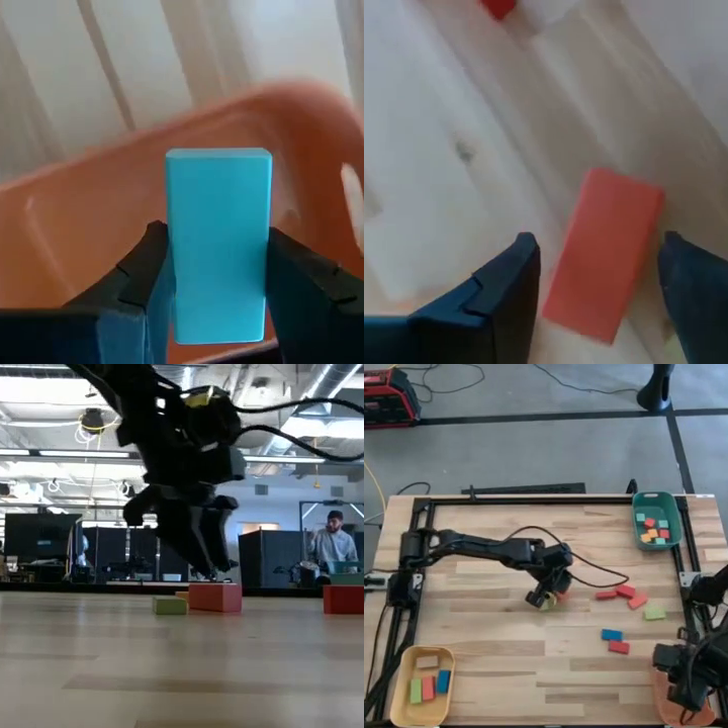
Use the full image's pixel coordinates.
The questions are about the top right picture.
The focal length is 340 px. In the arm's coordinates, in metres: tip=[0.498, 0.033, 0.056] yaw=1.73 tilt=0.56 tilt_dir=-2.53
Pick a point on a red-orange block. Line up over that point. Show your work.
Red-orange block: pixel (602, 254)
Spot straight below the gripper: (604, 249)
Offset right in the picture ≈ -0.001 m
Offset up in the picture ≈ -0.002 m
Picture right, in the arm's axes = (cos(yaw), sin(yaw)) = (cos(1.73), sin(1.73)) = (-0.159, 0.987)
Picture up, in the arm's axes = (-sin(yaw), cos(yaw)) = (-0.987, -0.159)
Move = offset right * picture right + offset up * picture up = -0.001 * (-0.159, 0.987) + (-0.002) * (-0.987, -0.159) = (0.002, -0.001) m
New position = tip + move = (0.498, 0.033) + (0.002, -0.001) = (0.500, 0.032) m
Distance to move = sqrt(0.002^2 + (-0.001)^2) = 0.002 m
Lined up before the move (within 0.02 m)? 0.002 < 0.02, so yes
